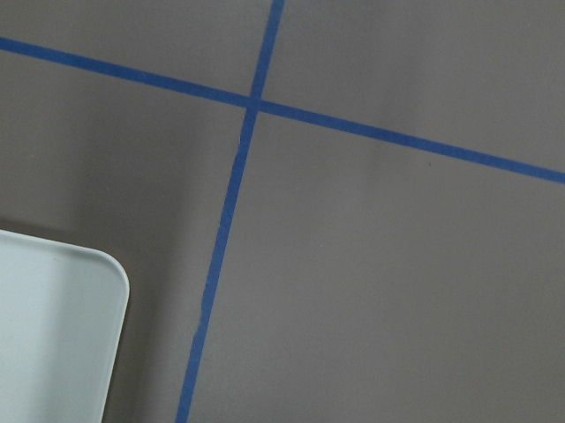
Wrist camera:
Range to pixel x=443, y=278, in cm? 36cm
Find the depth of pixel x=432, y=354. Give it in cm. 36cm
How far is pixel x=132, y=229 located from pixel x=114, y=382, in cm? 13cm
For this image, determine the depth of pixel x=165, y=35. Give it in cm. 33cm
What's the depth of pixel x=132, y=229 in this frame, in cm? 34cm
